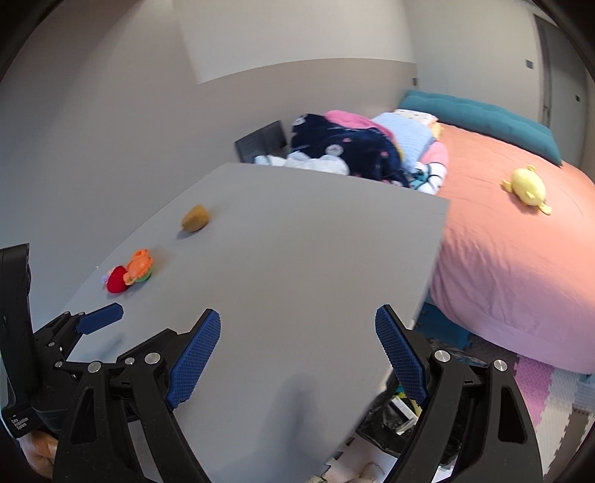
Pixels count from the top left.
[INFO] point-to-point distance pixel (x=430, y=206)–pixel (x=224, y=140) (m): 0.469
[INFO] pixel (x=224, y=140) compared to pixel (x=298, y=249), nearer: pixel (x=298, y=249)
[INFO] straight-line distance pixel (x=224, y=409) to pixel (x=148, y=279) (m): 0.216
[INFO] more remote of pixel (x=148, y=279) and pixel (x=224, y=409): pixel (x=148, y=279)
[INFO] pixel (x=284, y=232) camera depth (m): 0.274
